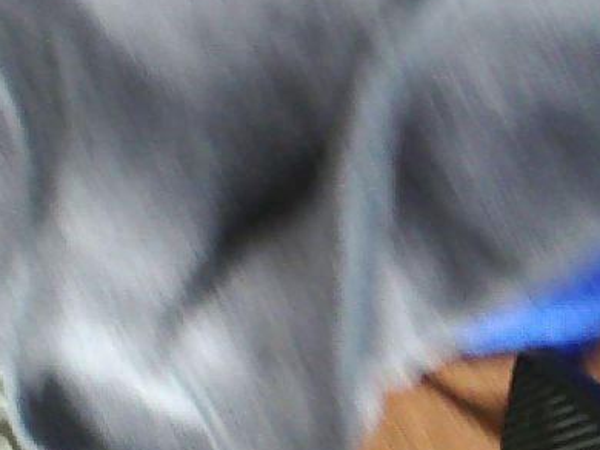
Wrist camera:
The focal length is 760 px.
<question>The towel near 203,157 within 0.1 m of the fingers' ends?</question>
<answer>Yes.</answer>
